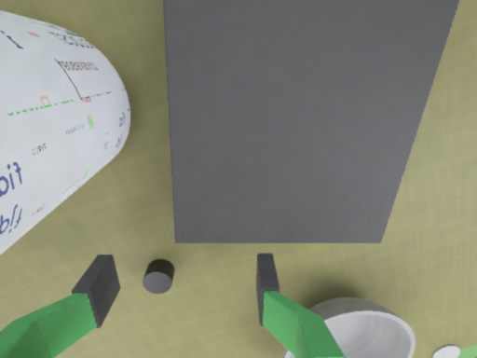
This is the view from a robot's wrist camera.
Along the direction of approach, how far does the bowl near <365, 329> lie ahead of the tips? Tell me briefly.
2.2 centimeters in the pointing direction.
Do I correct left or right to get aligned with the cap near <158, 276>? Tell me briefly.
The cap near <158, 276>? left.
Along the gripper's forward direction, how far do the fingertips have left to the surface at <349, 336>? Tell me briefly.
2.3 centimeters in the pointing direction.
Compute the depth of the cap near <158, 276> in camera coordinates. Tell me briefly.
15.2 centimeters.
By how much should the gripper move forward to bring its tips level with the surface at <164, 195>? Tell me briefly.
Something like 2.0 centimeters.
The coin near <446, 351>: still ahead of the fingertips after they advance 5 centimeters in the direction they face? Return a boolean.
False
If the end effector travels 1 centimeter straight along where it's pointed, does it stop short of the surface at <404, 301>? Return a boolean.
True
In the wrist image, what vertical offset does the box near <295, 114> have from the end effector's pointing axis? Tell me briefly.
Go 8.4 centimeters up.
